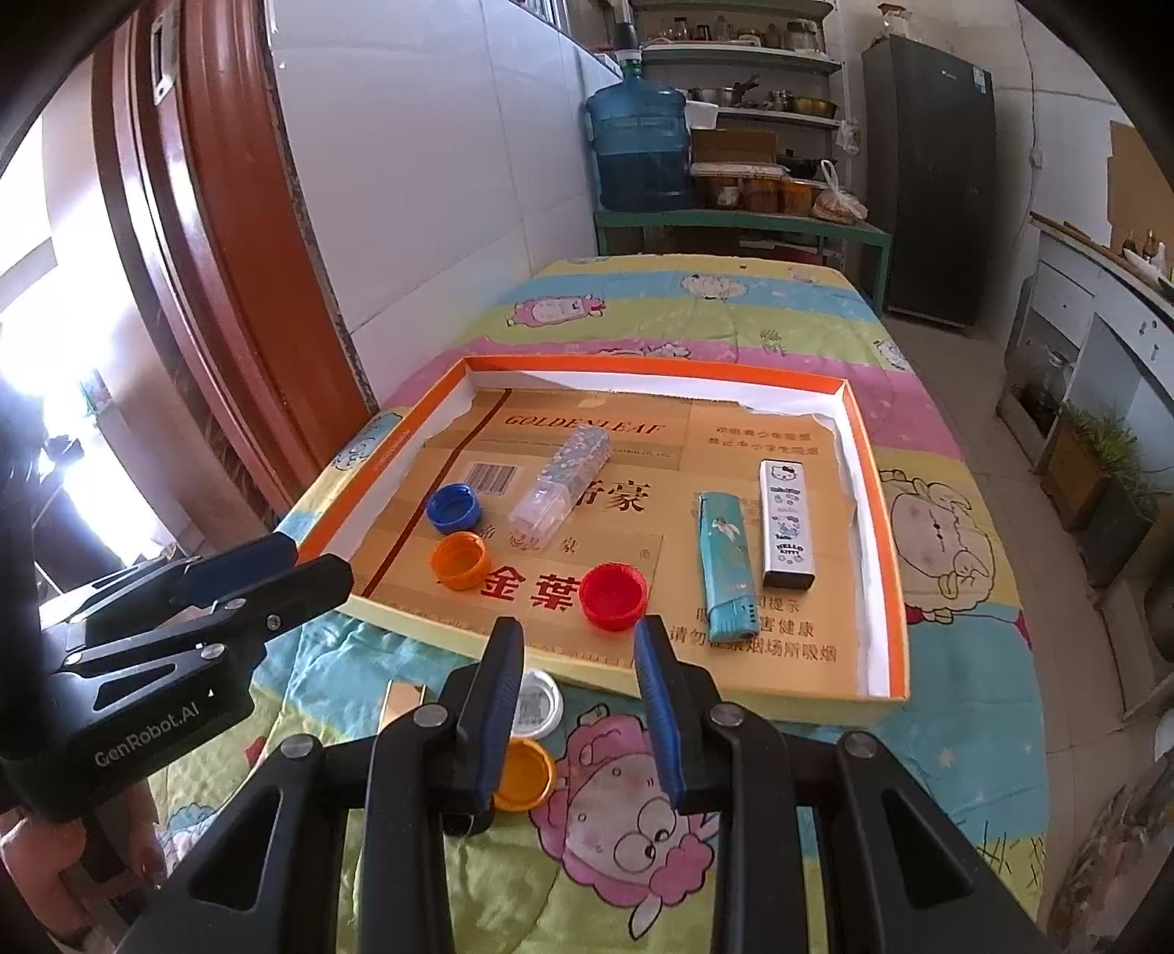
If I exchange the positions of the teal lighter and the blue cap near (454, 508), which way does the blue cap near (454, 508) travel in this photo, right or left? -> right
After rotating the image 360 degrees, is the teal lighter on the right or left of the blue cap near (454, 508)? -> right
